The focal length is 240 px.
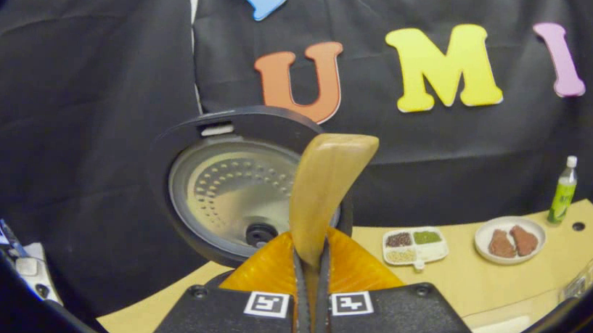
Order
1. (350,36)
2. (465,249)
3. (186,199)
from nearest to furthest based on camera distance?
(186,199) → (465,249) → (350,36)

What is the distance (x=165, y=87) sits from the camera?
2.277 feet

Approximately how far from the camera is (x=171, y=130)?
15.8 cm

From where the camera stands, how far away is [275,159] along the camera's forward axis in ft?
0.577

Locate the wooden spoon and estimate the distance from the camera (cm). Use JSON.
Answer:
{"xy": [324, 190], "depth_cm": 9.7}

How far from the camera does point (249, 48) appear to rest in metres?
0.718

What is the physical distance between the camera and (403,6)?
49.7 cm

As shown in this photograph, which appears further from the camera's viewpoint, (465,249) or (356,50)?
(356,50)

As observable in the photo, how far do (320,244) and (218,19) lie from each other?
0.975 m

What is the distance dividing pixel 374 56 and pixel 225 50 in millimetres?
537

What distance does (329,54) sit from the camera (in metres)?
0.639

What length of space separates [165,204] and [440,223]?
0.755 metres

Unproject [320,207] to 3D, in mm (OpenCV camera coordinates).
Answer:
(10, 20, 100)

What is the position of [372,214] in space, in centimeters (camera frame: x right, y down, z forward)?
(24.1, 18.0, 70.5)

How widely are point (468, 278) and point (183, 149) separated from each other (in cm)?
55.7

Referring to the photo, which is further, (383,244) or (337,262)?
(383,244)

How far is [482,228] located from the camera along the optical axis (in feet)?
1.480

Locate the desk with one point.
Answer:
[547, 273]

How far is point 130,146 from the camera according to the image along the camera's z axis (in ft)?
2.048
